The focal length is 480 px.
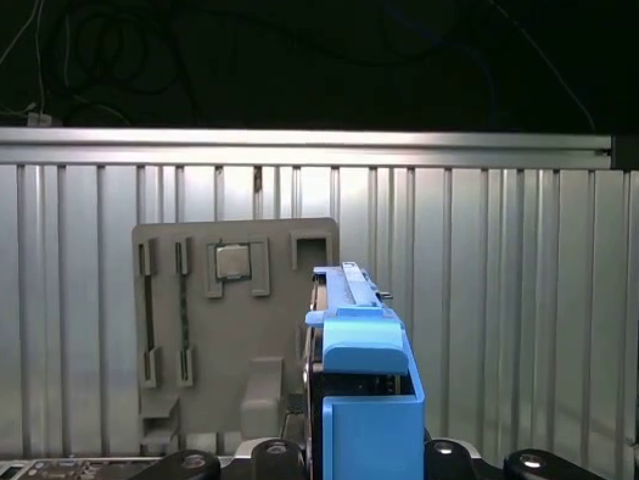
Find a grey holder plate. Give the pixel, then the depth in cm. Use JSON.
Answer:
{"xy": [235, 334], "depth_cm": 49.7}

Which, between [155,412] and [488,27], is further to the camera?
[488,27]

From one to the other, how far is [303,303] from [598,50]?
1.34 m

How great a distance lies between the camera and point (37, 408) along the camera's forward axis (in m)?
0.50

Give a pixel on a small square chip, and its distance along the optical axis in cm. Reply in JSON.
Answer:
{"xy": [231, 263], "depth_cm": 48.4}

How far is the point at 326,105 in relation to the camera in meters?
1.34

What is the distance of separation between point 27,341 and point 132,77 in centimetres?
100.6

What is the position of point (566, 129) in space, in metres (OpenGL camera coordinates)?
(0.718, 0.320, -1.373)

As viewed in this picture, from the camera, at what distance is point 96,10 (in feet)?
4.25

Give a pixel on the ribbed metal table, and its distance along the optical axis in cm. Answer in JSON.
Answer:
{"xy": [519, 297], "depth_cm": 51.8}

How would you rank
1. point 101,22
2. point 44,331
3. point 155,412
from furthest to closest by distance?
point 101,22, point 44,331, point 155,412

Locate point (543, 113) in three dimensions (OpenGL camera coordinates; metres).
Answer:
(0.647, 0.364, -1.367)

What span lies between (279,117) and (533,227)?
0.95m

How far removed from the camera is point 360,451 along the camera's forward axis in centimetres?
10.4

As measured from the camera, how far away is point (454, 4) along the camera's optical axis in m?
1.33

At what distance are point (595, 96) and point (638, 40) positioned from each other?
8.12 inches

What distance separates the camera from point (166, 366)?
49.3 cm

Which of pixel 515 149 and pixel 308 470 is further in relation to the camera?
pixel 515 149

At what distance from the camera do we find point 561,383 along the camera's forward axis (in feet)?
1.72

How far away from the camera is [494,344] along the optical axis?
519mm
